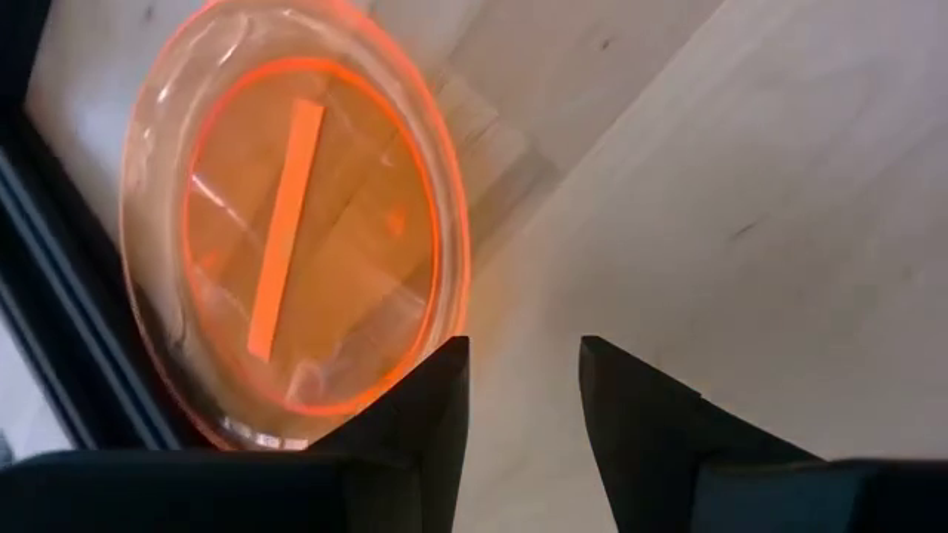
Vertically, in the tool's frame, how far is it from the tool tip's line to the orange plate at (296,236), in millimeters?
up: 10 mm
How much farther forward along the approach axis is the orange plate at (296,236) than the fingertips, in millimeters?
65 mm
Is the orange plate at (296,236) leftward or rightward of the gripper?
left
